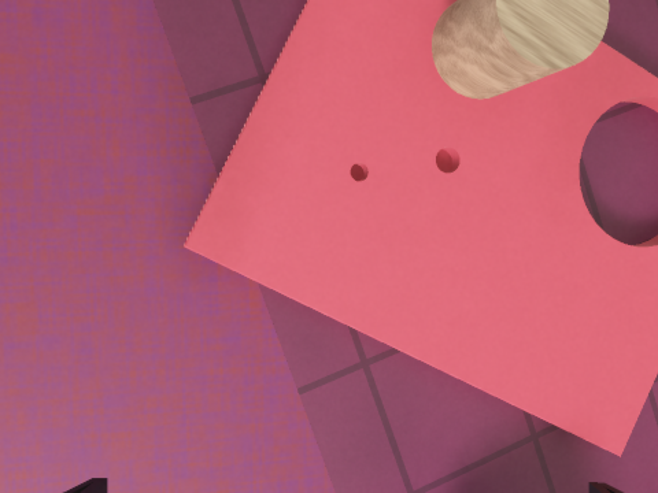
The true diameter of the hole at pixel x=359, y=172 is 0.6 cm.
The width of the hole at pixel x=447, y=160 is 0.9 cm.
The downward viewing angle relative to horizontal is 76°.
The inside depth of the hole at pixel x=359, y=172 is 0.5 cm.
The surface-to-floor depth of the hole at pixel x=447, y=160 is 0.6 cm.
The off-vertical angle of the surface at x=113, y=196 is 90°.
